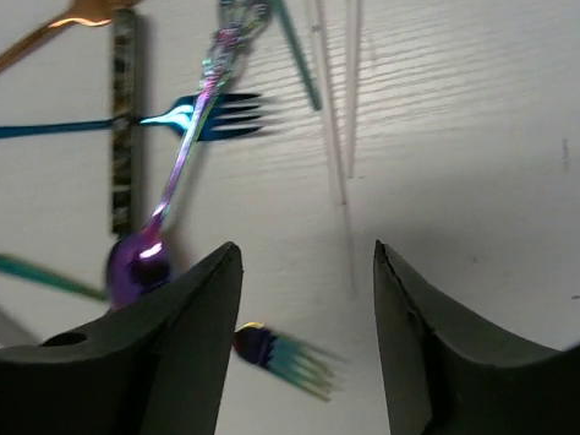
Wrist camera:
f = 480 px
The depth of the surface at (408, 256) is 0.238 meters.
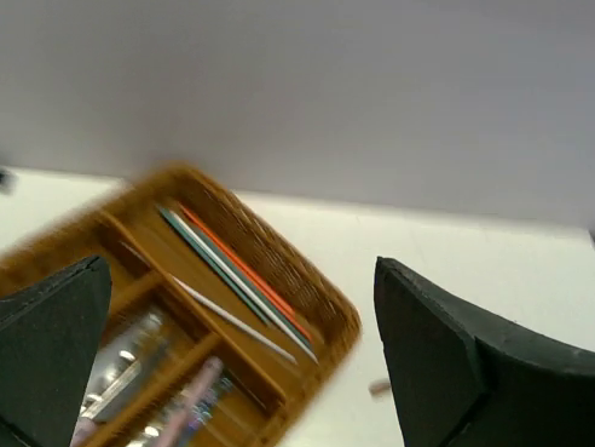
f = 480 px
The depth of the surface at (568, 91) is 0.566 meters.
